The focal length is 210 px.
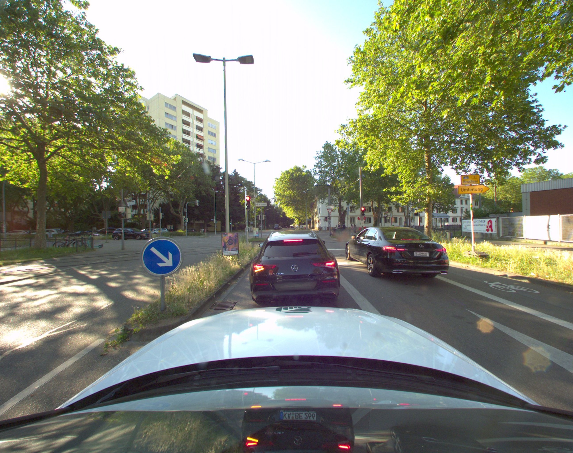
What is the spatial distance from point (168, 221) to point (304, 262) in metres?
57.3

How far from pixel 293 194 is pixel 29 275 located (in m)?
56.2

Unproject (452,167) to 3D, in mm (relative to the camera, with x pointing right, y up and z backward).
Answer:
(13238, 4625, -17503)

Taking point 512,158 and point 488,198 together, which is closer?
point 512,158

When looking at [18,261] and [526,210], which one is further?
[526,210]

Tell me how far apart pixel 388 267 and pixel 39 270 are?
511 inches

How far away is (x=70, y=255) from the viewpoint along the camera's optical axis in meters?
13.2

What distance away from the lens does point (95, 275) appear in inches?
290

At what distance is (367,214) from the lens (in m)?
58.3

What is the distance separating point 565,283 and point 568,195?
71.7 feet

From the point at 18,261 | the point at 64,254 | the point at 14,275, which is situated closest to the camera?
the point at 14,275

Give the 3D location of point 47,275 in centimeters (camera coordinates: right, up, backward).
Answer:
(-879, -179, -775)

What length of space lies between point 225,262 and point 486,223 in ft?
75.0

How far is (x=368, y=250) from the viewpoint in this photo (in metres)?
6.40

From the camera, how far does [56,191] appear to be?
1691 cm

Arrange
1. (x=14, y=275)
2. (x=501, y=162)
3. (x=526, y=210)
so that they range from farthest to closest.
1. (x=526, y=210)
2. (x=501, y=162)
3. (x=14, y=275)

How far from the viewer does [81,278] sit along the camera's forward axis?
714 centimetres

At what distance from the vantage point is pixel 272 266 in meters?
3.73

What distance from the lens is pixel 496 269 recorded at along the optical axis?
682 cm

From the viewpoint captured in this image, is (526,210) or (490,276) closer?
(490,276)

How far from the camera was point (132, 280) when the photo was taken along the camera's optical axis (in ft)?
21.6

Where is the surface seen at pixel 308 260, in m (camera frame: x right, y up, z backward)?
(0.32, -0.60, -3.68)

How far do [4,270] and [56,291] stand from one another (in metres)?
6.21
